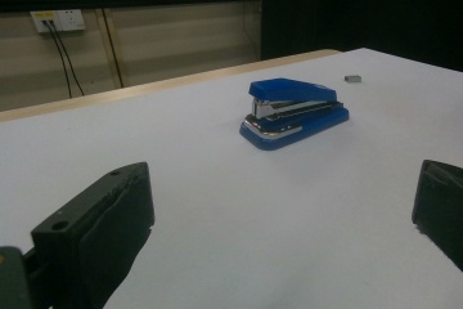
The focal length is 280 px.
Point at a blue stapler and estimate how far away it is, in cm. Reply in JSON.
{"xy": [297, 106], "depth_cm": 30.9}
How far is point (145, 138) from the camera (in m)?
0.301
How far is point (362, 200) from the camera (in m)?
0.229
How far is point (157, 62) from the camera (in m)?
1.466
